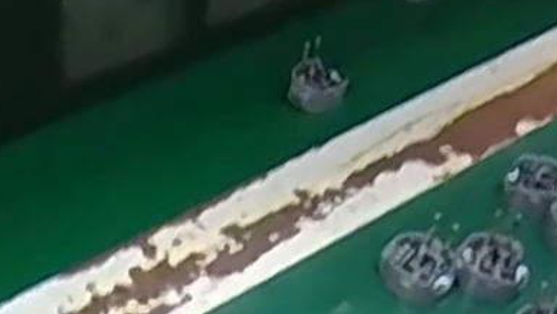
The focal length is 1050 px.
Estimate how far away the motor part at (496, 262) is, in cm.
42.2
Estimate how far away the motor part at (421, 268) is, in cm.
42.0
